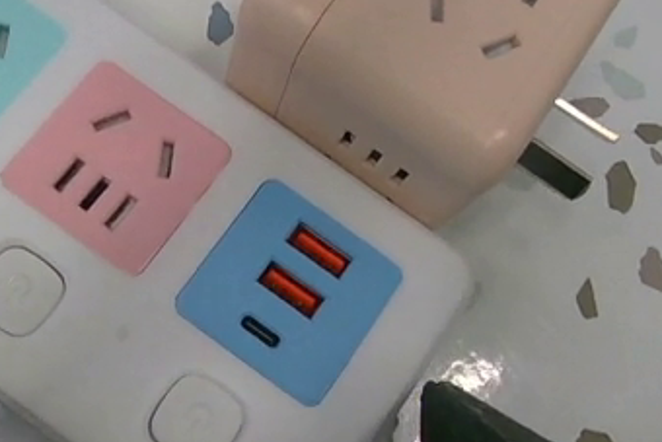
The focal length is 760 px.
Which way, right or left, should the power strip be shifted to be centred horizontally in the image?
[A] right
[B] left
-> [A]
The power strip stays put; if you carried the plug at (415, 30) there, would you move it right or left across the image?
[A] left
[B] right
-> [A]
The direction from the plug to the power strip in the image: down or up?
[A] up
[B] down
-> [B]
